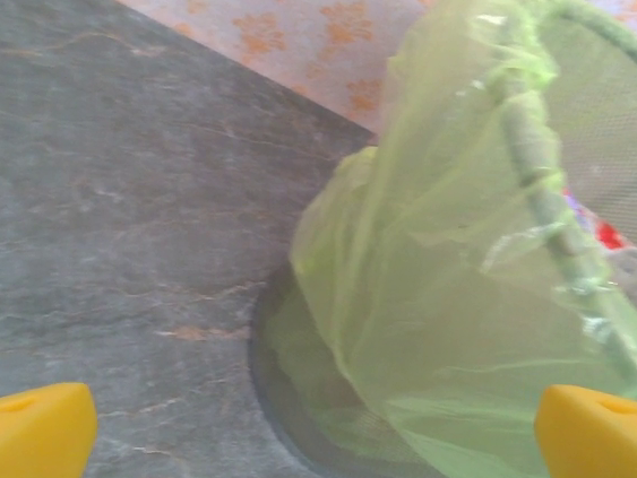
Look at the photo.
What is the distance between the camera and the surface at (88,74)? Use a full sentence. The distance from the camera to the surface at (88,74) is 388 mm.
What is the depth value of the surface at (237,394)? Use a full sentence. The surface at (237,394) lies at roughly 338 mm from the camera.
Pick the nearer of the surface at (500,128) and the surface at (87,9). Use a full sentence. Between the surface at (500,128) and the surface at (87,9), the one that comes first in depth is the surface at (500,128).
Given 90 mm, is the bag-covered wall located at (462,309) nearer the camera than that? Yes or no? No
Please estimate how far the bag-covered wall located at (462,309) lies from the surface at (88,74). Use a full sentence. The actual distance between the bag-covered wall located at (462,309) and the surface at (88,74) is close to 389 mm.
